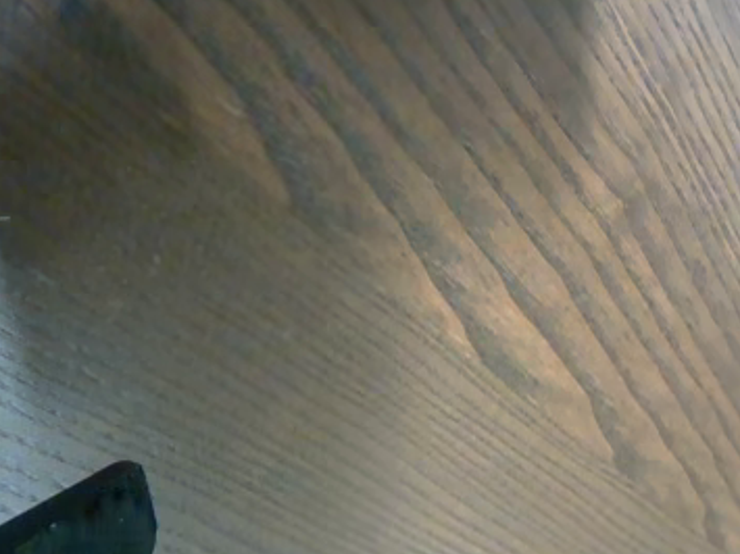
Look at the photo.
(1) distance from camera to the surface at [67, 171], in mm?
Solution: 143mm.
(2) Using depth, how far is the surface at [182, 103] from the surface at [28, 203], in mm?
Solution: 36mm.
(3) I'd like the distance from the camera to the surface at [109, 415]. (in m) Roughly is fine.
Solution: 0.16m.
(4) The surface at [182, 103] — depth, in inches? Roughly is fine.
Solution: 6in.
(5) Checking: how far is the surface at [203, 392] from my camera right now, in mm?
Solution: 167mm.
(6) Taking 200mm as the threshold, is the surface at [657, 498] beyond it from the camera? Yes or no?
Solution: Yes.
